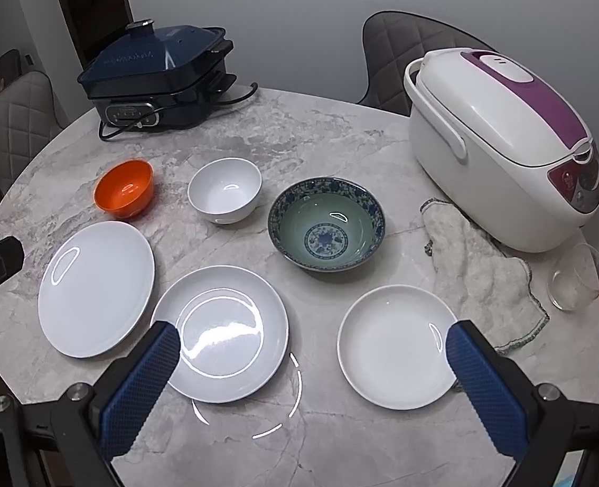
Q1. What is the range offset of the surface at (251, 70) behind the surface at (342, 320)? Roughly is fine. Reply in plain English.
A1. Estimated 0.71 m.

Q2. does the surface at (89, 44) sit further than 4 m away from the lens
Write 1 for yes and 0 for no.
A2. 0

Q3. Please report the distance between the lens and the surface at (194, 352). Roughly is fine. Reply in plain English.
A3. It's roughly 0.37 m from the lens.

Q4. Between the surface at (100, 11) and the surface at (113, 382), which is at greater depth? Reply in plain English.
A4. Farther: the surface at (100, 11)

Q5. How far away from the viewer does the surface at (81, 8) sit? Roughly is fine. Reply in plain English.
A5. The camera is 1.97 m from the surface at (81, 8).

